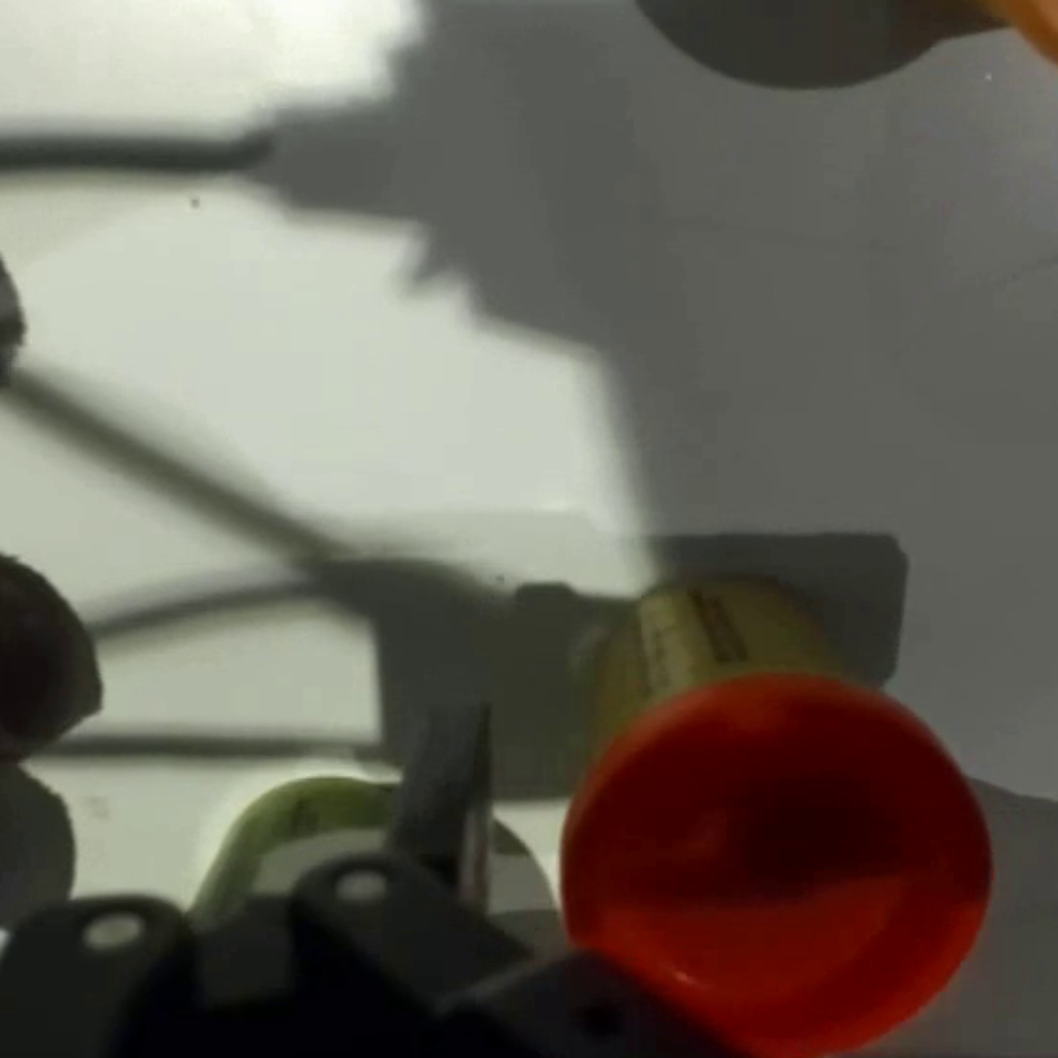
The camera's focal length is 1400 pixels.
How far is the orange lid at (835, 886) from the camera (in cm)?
17.1
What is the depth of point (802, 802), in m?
0.164
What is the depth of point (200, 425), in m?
0.197
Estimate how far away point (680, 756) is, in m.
0.161
